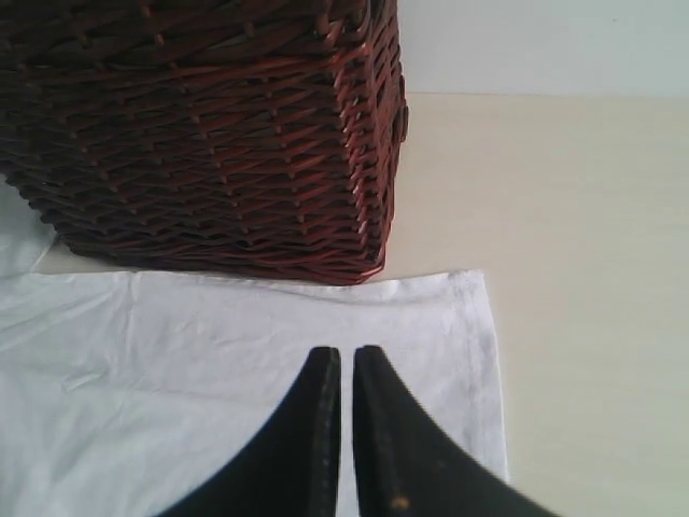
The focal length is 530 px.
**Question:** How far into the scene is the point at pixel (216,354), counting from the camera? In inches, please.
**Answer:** Approximately 15.7 inches.

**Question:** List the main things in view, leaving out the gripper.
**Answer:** woven basket, white cloth, pale tabletop

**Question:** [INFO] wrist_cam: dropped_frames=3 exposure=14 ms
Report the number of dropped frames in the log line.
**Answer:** The log line shows 3 dropped frames.

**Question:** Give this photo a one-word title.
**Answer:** Wickerwork

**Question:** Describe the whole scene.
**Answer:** A dark reddish-brown woven basket stands on a pale surface, with a white cloth spread out in front of it. Two black gripper fingers reach in from the bottom of the view. The right side of the surface is empty.

